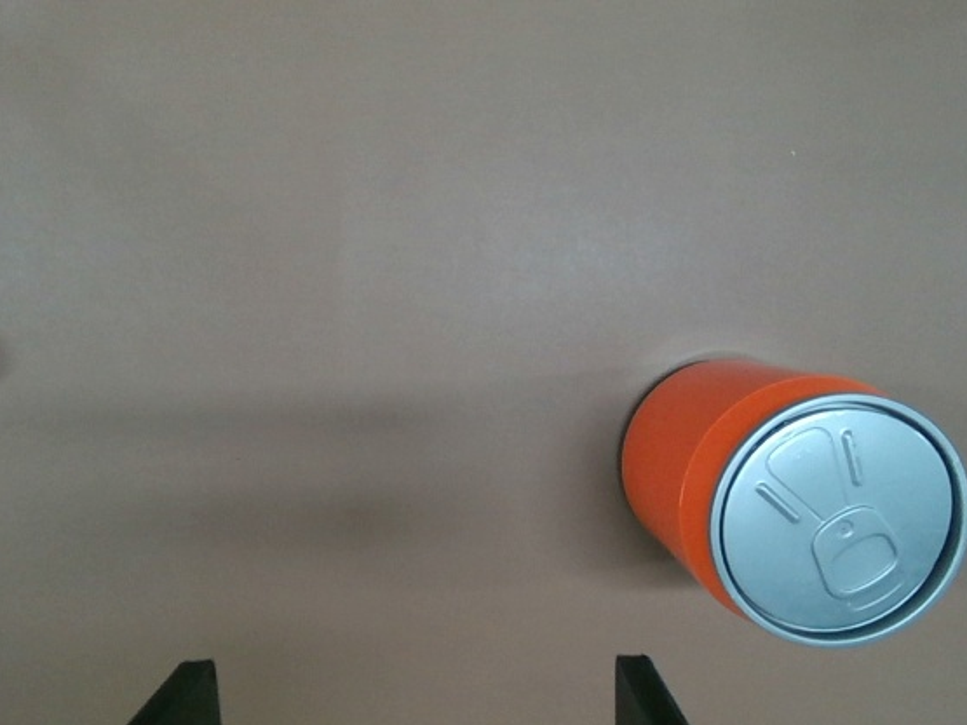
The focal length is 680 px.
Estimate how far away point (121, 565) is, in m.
0.64
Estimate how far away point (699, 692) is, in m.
0.66
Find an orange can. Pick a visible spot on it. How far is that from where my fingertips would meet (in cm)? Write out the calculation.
Where the fingertips would meet: at (418, 666), depth ~ 16.4 cm
Orange can: at (804, 492), depth ~ 41.9 cm
Ahead = object depth - fingertip depth = 41.9 - 16.4 = 25.5 cm
Right of the fingertips ~ 22.4 cm
Down from the fingertips ~ -1.5 cm
Straight-line distance = sqrt(ahead**2 + right**2 + down**2) = sqrt(25.5**2 + 22.4**2 + (-1.5)**2) = 34.0 cm
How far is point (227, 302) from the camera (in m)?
0.60
